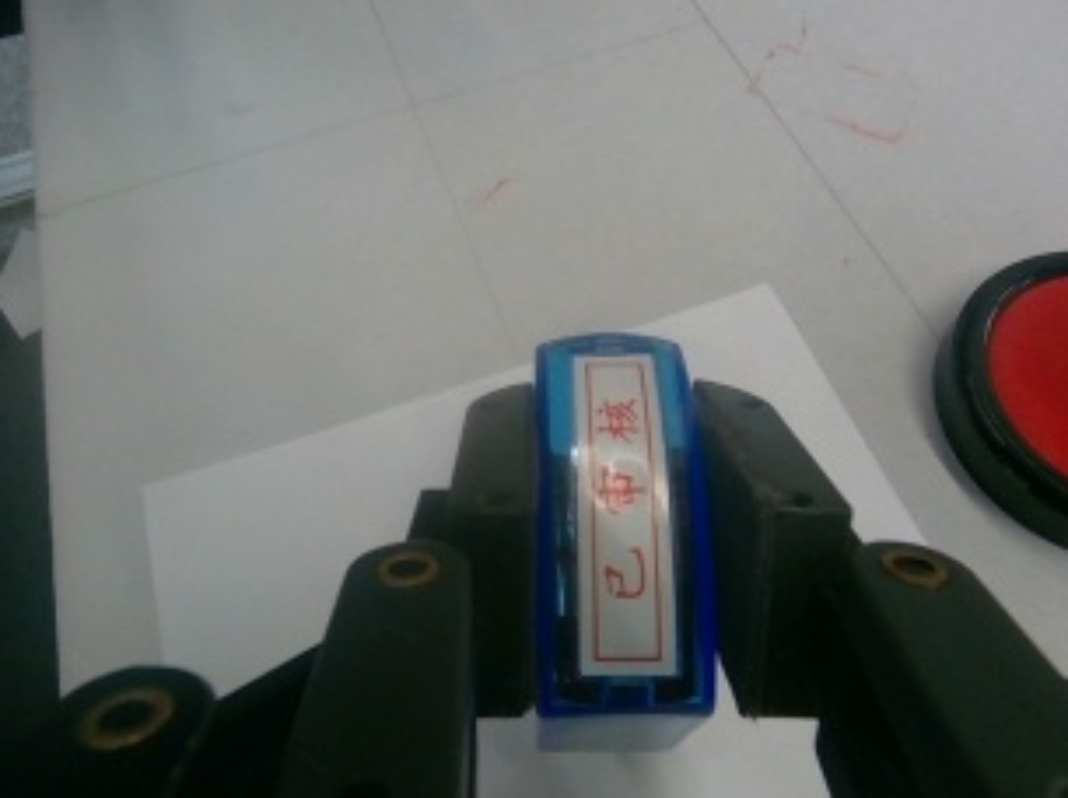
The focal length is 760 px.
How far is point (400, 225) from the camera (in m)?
0.197
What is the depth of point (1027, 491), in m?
0.146
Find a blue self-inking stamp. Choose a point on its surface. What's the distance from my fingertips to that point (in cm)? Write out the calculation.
Where the fingertips would meet: at (605, 449), depth ≈ 11.2 cm
Blue self-inking stamp: at (625, 631), depth ≈ 8.0 cm
Ahead = object depth - fingertip depth = 8.0 - 11.2 = -3.2 cm
Right of the fingertips ≈ 0.0 cm
Down from the fingertips ≈ 1.7 cm
Straight-line distance = √(ahead² + right² + down²) = √((-3.2)² + 0.0² + 1.7²) = 3.6 cm
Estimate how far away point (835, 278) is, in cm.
18.3
